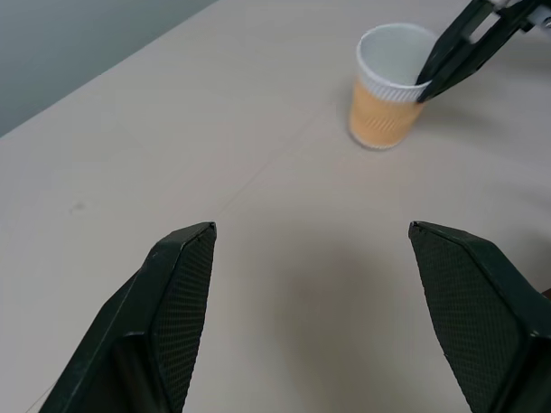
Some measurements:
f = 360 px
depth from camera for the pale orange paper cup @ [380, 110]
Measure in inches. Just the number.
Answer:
11.8
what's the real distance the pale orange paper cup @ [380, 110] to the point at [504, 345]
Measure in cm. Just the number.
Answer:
26.3
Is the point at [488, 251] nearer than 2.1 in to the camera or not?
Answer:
No.
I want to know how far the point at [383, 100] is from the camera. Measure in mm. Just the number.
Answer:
290
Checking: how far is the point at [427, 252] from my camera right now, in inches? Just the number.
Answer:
3.7
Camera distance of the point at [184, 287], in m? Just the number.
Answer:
0.074
